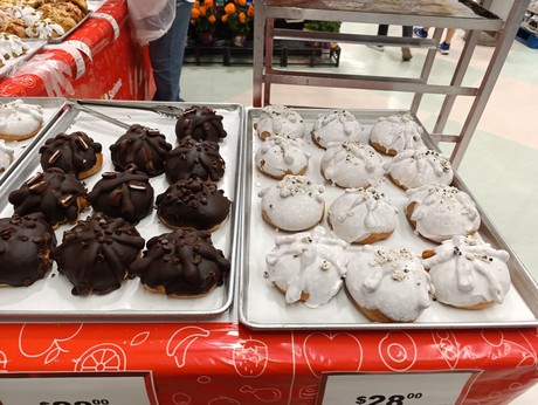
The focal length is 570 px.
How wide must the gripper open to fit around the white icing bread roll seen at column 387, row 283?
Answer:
~11.5cm.
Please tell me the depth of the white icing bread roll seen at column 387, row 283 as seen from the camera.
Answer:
~70.2cm.
